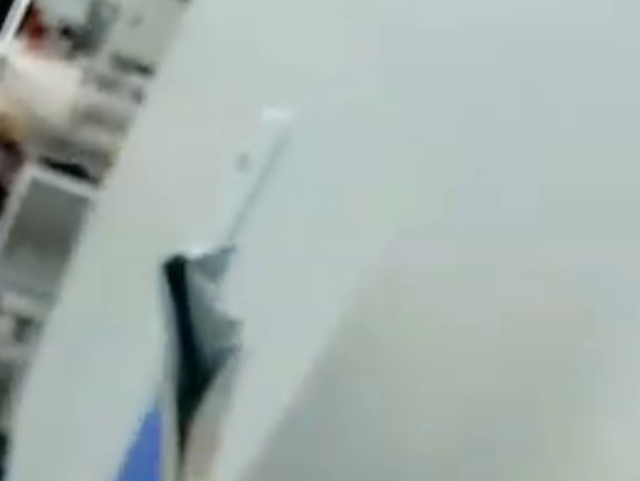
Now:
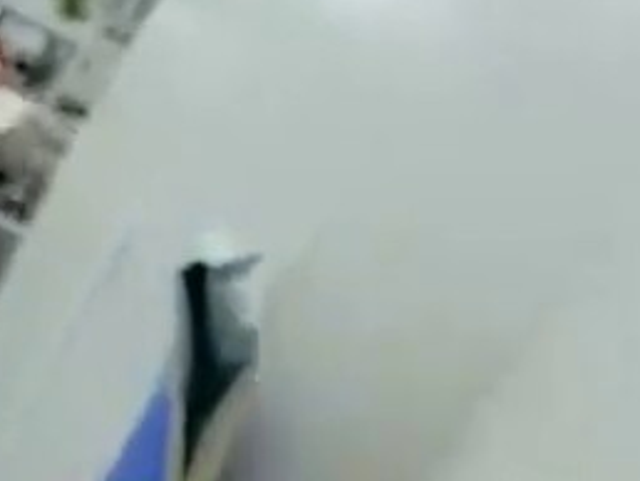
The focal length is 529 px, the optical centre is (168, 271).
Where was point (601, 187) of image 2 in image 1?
out of view
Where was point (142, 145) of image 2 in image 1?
[268, 57]
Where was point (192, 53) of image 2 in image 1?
out of view
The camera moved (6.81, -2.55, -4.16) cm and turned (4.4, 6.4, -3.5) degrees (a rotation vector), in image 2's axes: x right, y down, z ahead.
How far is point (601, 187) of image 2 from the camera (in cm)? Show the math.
In image 1: out of view, so can't triangulate
Depth by eye: about 8.8 cm
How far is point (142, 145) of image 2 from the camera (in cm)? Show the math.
In image 1: (268, 57)
Lens distortion: too large to triangulate
Depth by eye: about 45.7 cm
